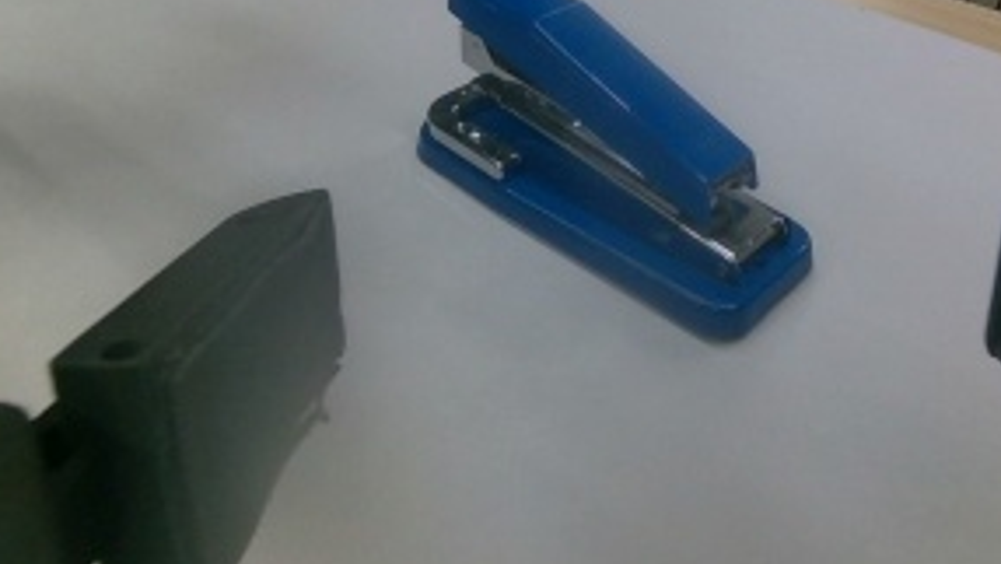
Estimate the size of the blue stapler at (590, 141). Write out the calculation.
True size: about 13.0 cm
Endpoints: (463, 56), (798, 279)
Apparent size = sqrt((798 - 463)^2 + (279 - 56)^2) = 402 px
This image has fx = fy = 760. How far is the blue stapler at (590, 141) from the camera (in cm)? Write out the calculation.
Distance = focal length * true size / apparent size = 760 * 13.0 / 402 = 24.6 cm
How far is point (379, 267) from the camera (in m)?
0.218
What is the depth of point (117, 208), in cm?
23.7
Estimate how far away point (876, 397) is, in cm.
18.6
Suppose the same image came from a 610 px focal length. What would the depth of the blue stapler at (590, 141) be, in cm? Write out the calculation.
Distance = focal length * true size / apparent size = 610 * 13.0 / 402 = 19.7 cm
